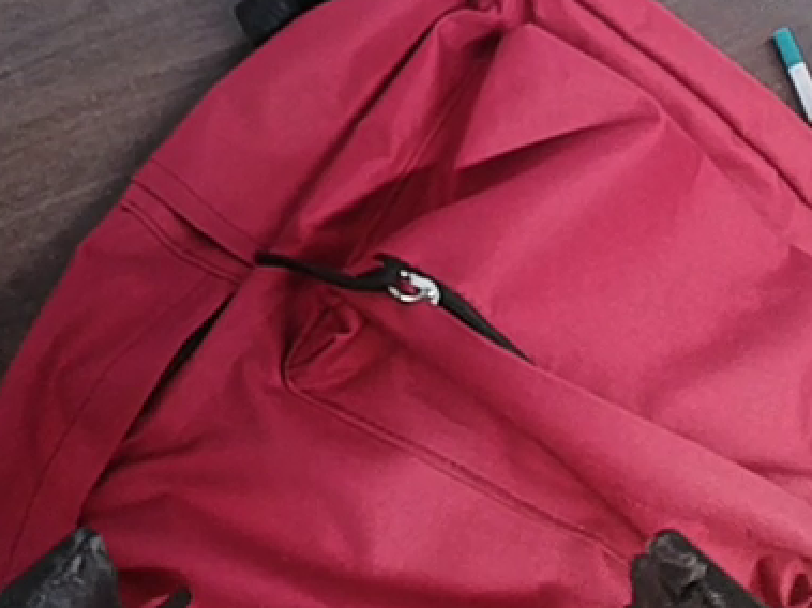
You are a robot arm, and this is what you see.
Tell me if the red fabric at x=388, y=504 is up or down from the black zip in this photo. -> Down.
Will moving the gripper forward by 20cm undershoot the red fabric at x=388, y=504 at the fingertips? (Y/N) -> N.
